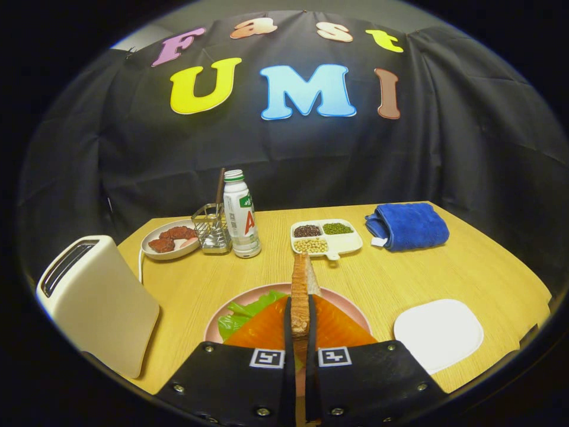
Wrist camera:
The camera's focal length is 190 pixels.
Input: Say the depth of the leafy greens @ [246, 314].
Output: About 222 millimeters from the camera.
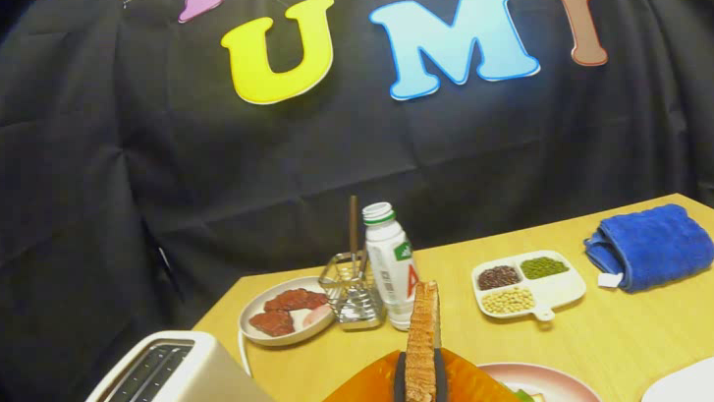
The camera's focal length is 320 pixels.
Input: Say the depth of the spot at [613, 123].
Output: About 617 millimeters from the camera.
